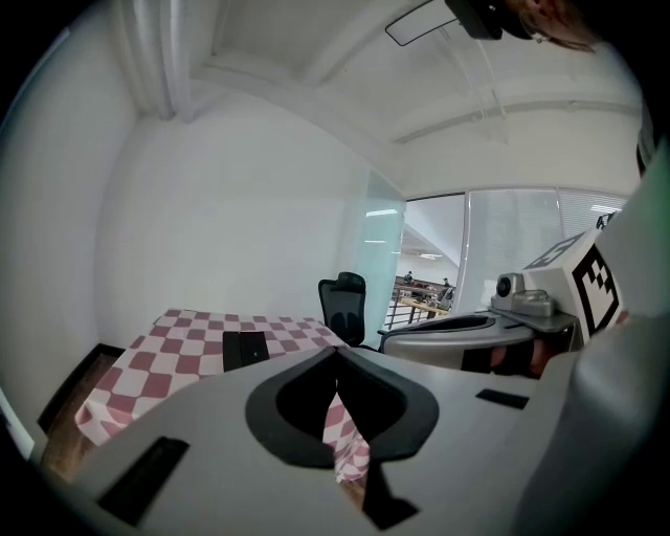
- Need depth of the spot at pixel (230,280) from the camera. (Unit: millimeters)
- 1122 mm
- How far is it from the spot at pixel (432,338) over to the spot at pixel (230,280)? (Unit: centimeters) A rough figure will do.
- 137 cm
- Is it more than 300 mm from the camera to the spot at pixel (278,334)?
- Yes
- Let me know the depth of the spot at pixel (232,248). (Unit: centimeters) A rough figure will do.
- 111 cm
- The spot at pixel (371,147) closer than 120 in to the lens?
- Yes
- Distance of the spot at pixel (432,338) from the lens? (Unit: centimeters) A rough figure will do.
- 9 cm
